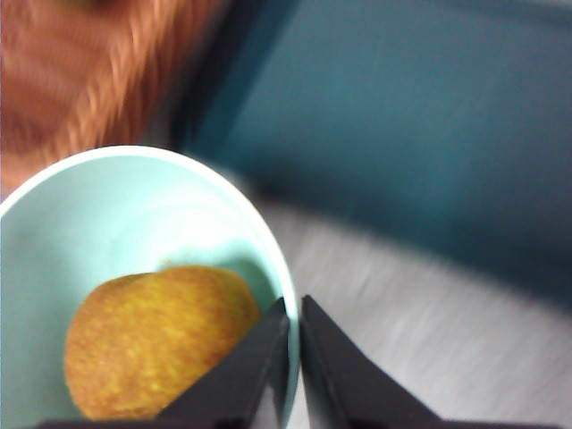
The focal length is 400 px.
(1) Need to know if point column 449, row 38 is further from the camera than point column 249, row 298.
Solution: yes
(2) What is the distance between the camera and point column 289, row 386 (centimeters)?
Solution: Maybe 10.4 centimetres.
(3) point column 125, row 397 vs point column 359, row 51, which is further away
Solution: Point column 359, row 51, it's more distant.
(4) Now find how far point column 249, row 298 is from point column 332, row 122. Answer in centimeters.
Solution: The distance is about 13.4 centimetres.
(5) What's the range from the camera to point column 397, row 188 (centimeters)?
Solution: 22.1 centimetres.
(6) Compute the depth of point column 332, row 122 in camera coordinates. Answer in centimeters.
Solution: The depth is 24.0 centimetres.
